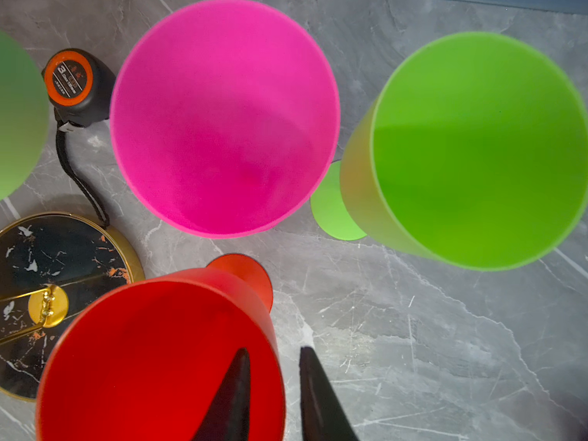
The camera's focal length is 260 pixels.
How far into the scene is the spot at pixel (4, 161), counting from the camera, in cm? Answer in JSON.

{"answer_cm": 10}

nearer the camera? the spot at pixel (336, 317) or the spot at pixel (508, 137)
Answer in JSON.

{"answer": "spot at pixel (508, 137)"}

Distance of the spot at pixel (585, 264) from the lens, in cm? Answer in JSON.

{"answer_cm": 28}

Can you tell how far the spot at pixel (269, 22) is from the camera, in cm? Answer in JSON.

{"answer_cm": 10}

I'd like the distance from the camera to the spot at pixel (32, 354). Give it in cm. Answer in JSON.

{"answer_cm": 22}

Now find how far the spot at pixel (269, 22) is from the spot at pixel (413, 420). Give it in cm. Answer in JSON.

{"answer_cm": 32}

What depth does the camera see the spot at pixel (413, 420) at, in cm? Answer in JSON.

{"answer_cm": 26}

